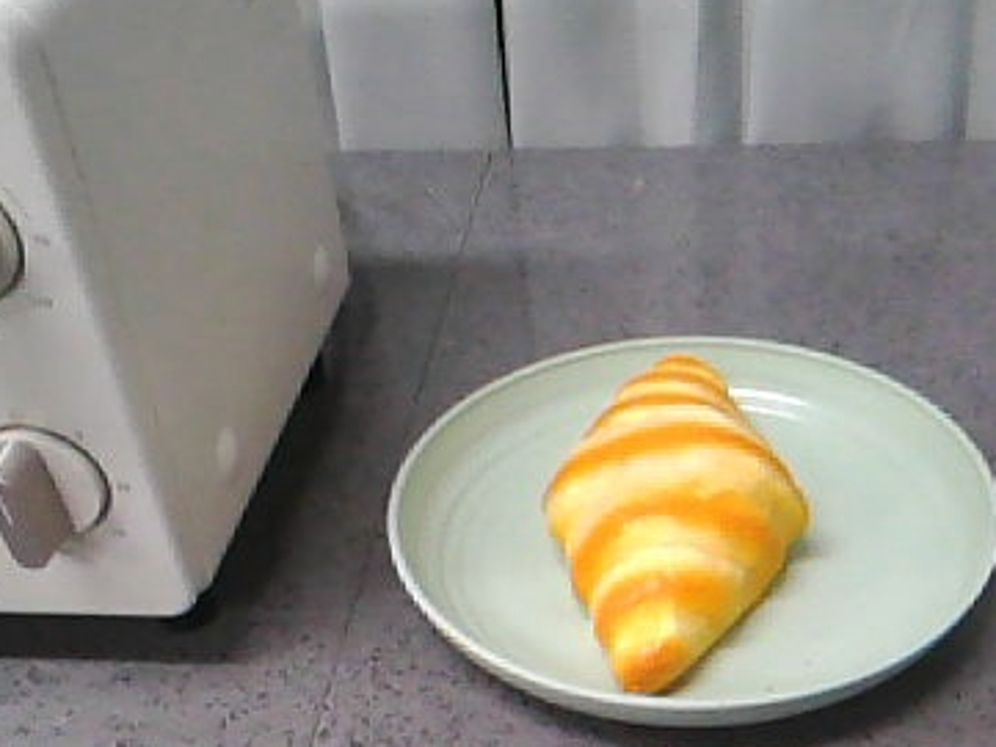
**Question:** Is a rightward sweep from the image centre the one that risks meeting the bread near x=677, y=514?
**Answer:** yes

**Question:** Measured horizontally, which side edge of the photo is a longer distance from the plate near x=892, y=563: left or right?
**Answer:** left

